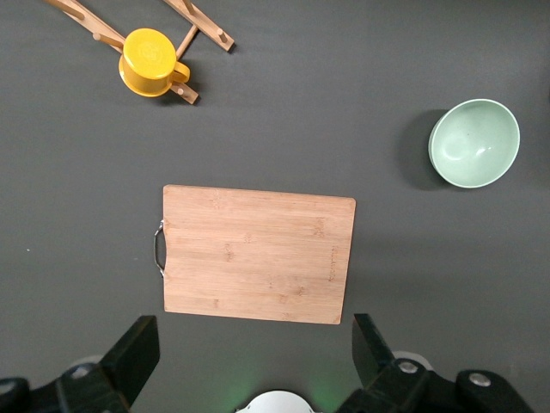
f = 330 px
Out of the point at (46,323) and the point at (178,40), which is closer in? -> point at (178,40)
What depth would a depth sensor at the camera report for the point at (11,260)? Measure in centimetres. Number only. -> 61.7
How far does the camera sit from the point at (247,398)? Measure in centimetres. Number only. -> 67.5
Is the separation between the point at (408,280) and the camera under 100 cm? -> Yes
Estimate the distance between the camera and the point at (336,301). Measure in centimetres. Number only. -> 61.7
